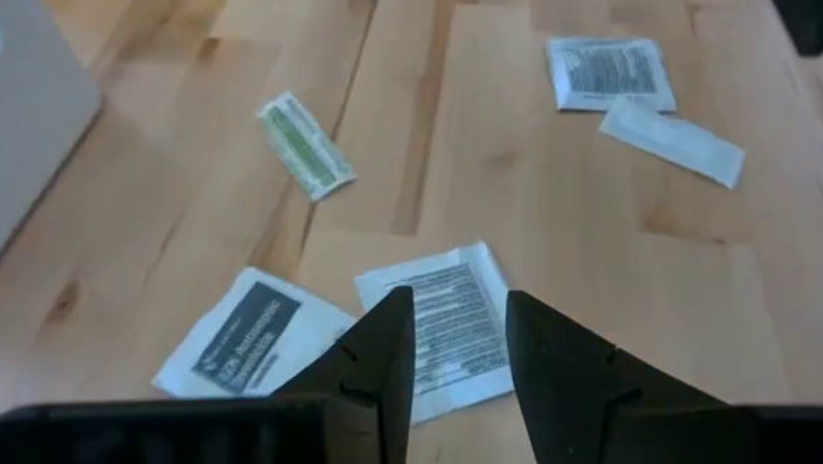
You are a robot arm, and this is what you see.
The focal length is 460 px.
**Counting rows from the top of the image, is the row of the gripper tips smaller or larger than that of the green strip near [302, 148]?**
larger

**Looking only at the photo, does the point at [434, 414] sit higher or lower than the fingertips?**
lower

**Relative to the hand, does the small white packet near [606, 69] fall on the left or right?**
right

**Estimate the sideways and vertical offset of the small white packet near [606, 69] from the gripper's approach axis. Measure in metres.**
0.081 metres right, 0.053 metres up

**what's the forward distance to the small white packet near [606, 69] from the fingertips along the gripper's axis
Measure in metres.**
approximately 0.144 metres

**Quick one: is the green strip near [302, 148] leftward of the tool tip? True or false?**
true

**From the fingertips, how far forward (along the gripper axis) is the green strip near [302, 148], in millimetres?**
approximately 107 millimetres

